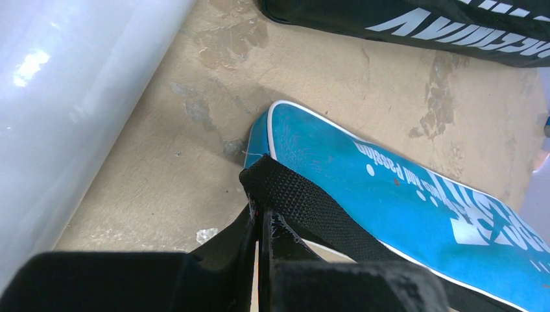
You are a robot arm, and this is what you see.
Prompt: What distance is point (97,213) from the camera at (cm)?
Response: 16.2cm

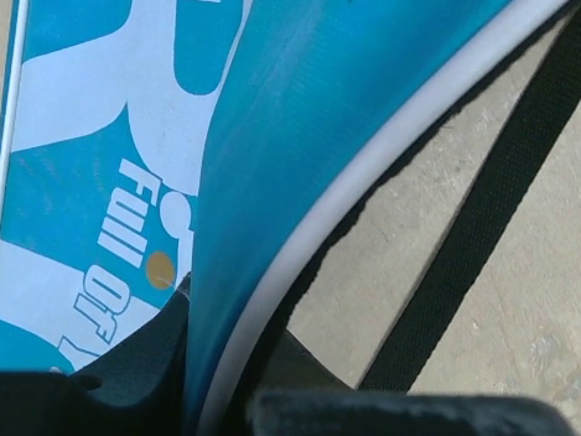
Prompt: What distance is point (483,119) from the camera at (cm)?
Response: 19.7cm

